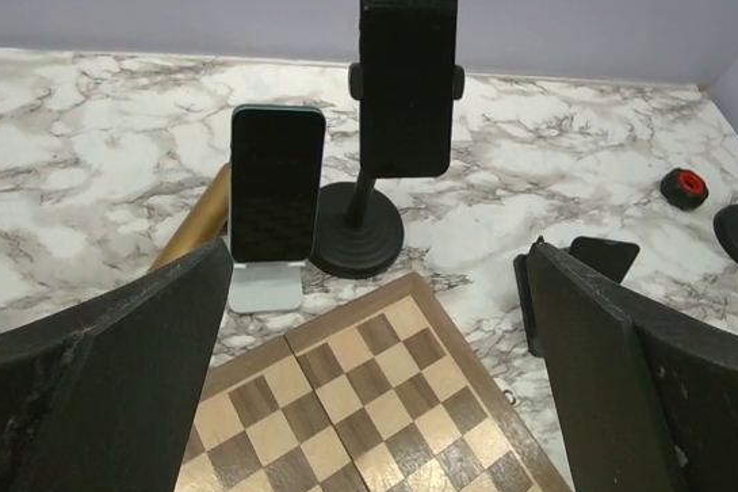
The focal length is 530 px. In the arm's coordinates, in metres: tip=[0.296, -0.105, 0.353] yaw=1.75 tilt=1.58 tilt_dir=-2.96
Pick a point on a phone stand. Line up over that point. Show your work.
Phone stand: pixel (359, 227)
Where the gripper would land: (279, 488)
Error right in the picture: about 0.046 m
Error up in the picture: about 0.241 m
Picture right, in the arm's axes = (cos(yaw), sin(yaw)) = (cos(1.75), sin(1.75)) = (-0.178, 0.984)
Picture up, in the arm's axes = (-sin(yaw), cos(yaw)) = (-0.984, -0.178)
Move = error right * picture right + error up * picture up = 0.046 * (-0.178, 0.984) + 0.241 * (-0.984, -0.178) = (-0.245, 0.002) m
New position = tip + move = (0.296, -0.105) + (-0.245, 0.002) = (0.051, -0.103) m
Length of the move = sqrt((-0.245)^2 + 0.002^2) = 0.245 m
Lined up already (within 0.02 m)? 0.245 >= 0.02, so no
